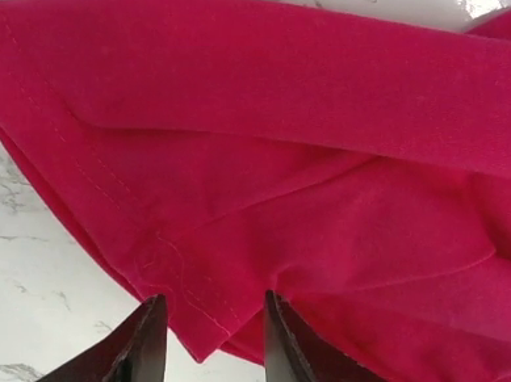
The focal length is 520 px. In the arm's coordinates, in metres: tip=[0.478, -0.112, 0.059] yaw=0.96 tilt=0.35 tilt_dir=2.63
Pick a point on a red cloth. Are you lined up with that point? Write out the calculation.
Red cloth: at (422, 184)
Where the gripper would land: (215, 263)
Offset right in the picture ≈ 0.063 m
Offset up in the picture ≈ 0.026 m
Picture right, in the arm's axes = (cos(yaw), sin(yaw)) = (cos(0.96), sin(0.96)) = (0.574, 0.819)
Picture up, in the arm's axes = (-sin(yaw), cos(yaw)) = (-0.819, 0.574)
Move = offset right · picture right + offset up · picture up = 0.063 · (0.574, 0.819) + 0.026 · (-0.819, 0.574) = (0.015, 0.067) m
Target = tip + move = (0.478, -0.112) + (0.015, 0.067) = (0.493, -0.045) m
Length of the move = √(0.015² + 0.067²) = 0.069 m
Lined up (within 0.02 m)? 0.069 ≥ 0.02, so no
